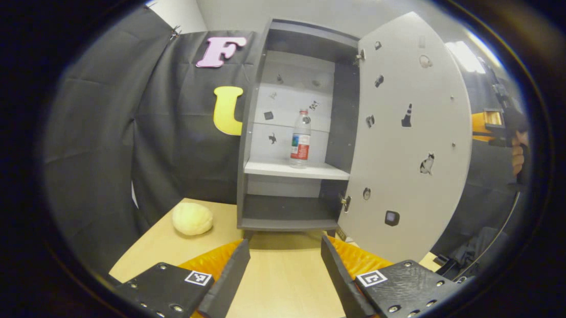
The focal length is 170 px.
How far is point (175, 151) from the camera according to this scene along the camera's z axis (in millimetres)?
865

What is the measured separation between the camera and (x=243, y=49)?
35.71 inches

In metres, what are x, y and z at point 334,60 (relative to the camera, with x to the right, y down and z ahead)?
(0.290, -0.633, 0.736)

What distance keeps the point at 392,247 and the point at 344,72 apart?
80.0 centimetres

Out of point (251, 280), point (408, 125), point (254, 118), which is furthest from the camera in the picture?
point (254, 118)

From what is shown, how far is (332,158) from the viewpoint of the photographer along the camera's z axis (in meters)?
0.74

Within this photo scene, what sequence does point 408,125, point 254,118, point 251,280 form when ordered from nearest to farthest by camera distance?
point 408,125 < point 251,280 < point 254,118

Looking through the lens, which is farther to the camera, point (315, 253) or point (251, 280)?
point (315, 253)

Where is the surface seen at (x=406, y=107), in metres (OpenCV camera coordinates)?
(0.291, -0.141, 0.287)

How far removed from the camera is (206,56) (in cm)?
85.3

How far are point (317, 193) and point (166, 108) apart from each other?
44.15 inches

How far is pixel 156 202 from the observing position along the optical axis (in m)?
0.86

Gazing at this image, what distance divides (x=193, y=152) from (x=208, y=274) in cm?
97.3

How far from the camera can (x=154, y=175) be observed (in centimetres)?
83.5

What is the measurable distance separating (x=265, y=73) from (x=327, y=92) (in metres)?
0.35

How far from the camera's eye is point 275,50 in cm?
71.1

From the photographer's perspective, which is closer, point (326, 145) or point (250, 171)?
point (250, 171)

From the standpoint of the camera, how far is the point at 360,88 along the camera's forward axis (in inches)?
19.58

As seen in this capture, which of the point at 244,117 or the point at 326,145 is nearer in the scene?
the point at 244,117

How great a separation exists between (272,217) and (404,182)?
503 mm

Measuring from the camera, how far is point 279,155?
0.82 m

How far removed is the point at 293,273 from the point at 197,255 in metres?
0.37

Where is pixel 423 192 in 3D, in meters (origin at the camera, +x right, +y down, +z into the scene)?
(0.277, 0.073, 0.228)
